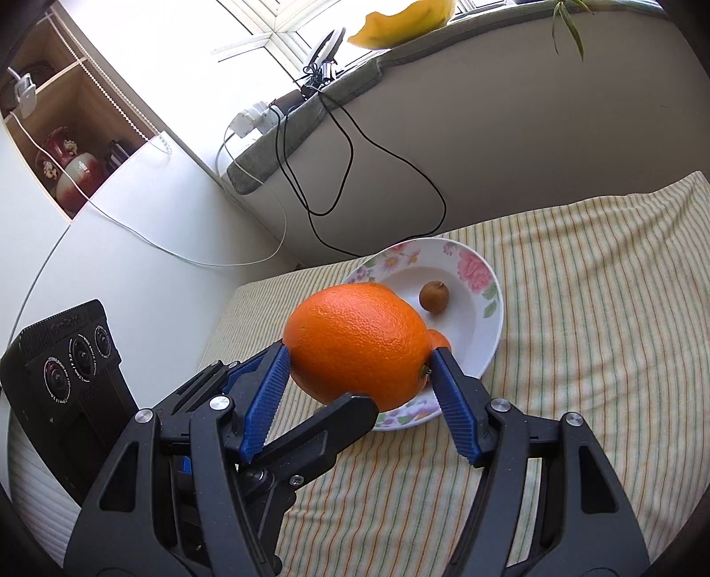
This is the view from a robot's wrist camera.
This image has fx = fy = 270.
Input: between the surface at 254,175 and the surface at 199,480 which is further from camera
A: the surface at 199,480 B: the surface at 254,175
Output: B
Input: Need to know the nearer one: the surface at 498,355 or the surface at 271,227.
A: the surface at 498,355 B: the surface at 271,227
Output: A
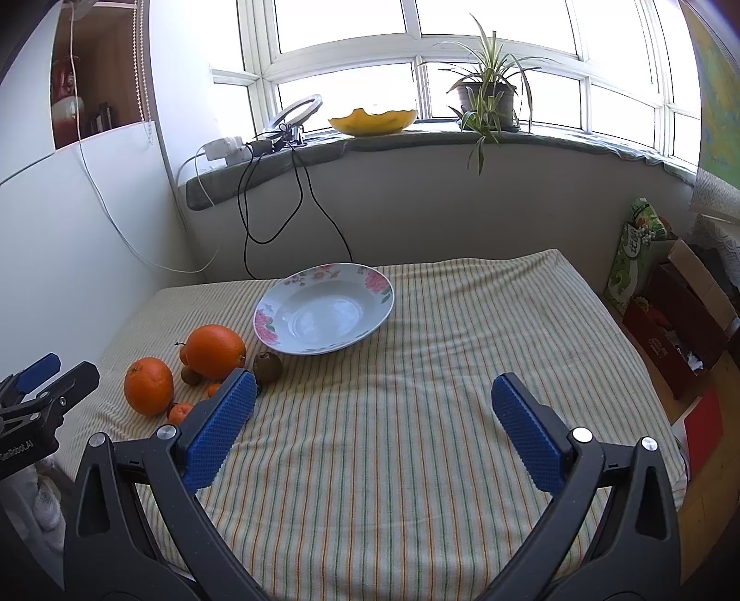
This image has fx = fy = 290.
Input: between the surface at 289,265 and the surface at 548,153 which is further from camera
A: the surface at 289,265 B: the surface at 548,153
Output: A
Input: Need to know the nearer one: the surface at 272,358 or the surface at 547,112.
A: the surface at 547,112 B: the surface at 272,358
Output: B
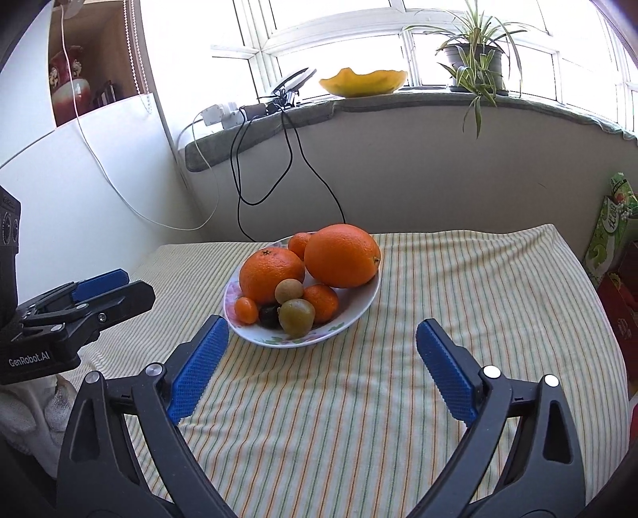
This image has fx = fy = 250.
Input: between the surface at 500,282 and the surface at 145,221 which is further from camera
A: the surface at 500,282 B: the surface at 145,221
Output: B
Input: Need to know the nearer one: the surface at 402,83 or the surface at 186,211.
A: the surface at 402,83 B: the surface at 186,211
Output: A
